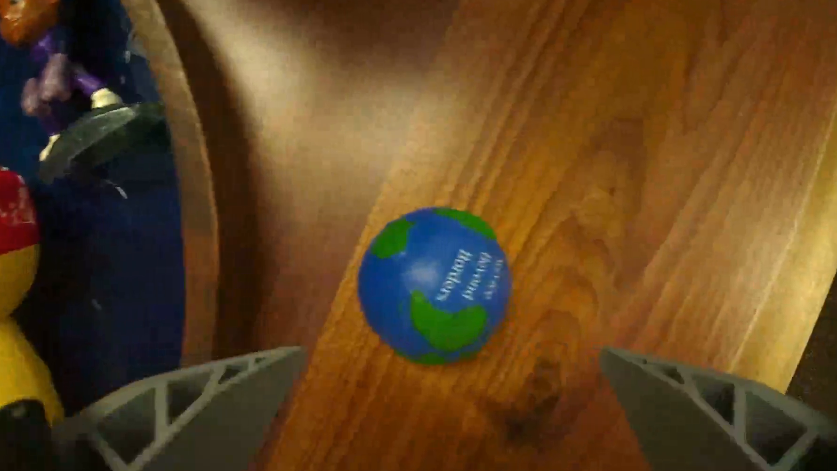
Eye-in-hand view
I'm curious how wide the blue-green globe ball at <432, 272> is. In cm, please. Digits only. 6.0
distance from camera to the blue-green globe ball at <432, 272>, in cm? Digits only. 16.6
